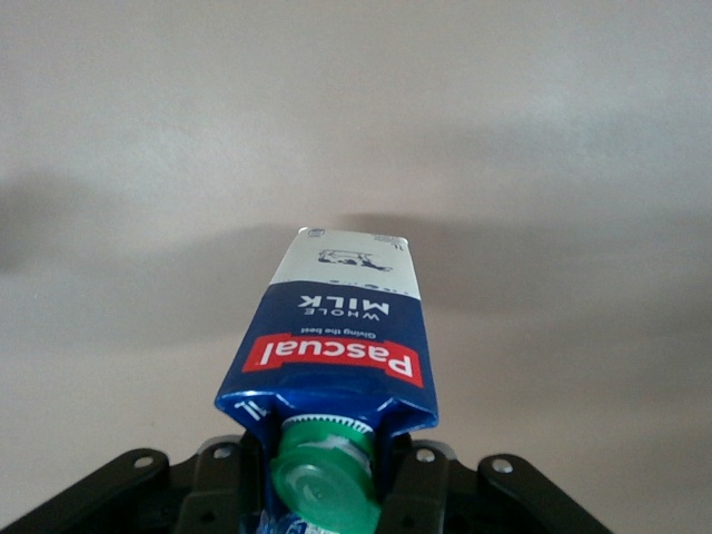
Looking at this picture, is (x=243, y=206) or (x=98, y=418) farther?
(x=98, y=418)

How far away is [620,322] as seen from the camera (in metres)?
0.40

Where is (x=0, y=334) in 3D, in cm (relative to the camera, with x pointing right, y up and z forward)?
(-33.2, -5.8, 39.5)

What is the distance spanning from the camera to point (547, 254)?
38.5 cm

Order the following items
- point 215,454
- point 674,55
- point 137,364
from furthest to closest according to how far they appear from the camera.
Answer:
point 137,364, point 674,55, point 215,454

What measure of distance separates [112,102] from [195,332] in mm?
205

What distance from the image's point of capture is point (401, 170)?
36.3cm

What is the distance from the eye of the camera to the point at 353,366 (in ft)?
0.41

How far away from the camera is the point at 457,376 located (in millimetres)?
415

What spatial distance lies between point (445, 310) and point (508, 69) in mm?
210

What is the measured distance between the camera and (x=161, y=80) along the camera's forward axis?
13.45 inches

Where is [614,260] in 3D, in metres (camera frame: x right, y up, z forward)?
(0.231, 0.010, 0.387)

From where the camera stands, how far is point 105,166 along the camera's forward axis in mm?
358

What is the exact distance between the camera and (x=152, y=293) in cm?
38.8

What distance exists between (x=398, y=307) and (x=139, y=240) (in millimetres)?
299

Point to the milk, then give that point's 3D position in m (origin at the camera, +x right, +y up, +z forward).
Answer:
[339, 323], at (-0.007, -0.017, 0.146)

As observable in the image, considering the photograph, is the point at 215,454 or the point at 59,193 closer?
the point at 215,454

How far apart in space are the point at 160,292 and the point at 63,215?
10.3 cm
